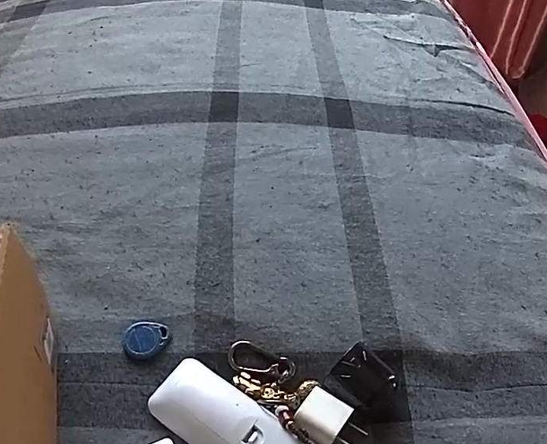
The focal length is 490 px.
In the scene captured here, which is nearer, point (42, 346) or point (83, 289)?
point (42, 346)

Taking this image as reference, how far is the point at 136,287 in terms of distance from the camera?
34.2cm

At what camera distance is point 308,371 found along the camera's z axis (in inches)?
12.36

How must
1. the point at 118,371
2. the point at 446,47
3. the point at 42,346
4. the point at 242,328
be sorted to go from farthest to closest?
the point at 446,47 > the point at 242,328 > the point at 118,371 > the point at 42,346

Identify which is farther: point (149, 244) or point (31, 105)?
point (31, 105)

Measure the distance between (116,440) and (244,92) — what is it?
1.229 ft

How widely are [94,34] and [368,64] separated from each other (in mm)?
353

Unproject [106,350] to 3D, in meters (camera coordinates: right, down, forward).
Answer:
(-0.114, 0.084, 0.308)

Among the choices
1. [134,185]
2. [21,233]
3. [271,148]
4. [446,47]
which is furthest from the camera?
[446,47]

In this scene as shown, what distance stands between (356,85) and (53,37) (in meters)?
0.40

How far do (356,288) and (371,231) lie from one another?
6.1cm

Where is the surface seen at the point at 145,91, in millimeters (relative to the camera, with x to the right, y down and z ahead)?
(-133, -148, 506)

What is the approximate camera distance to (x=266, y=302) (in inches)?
13.49

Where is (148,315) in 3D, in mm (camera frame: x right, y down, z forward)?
(-88, 64, 328)

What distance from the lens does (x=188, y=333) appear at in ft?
1.05

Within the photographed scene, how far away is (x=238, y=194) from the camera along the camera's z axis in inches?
16.22

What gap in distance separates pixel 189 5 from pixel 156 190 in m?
0.38

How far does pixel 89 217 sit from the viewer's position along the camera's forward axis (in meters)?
0.39

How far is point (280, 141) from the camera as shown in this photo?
465 millimetres

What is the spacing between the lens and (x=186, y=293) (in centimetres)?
34.2

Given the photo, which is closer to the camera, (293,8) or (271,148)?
(271,148)

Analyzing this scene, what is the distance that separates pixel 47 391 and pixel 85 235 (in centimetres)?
14.7

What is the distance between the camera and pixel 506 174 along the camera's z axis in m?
0.46
